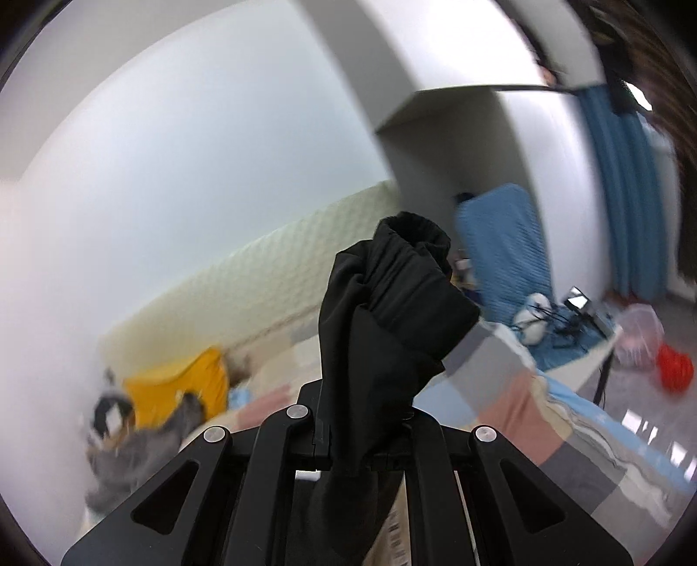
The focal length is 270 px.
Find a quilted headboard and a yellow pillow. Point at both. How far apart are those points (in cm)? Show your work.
Quilted headboard: at (272, 281), depth ≈ 107.4 cm
Yellow pillow: at (156, 392), depth ≈ 94.4 cm
Offset in the image plane ≈ 76.2 cm
Depth offset = 107.4 − 94.4 = 13.0 cm
Total distance = √(offset in the image plane² + depth offset²) = √(76.2² + 13.0²) = 77.3 cm
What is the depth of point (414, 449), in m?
0.060
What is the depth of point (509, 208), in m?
0.746
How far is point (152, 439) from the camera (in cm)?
73.2
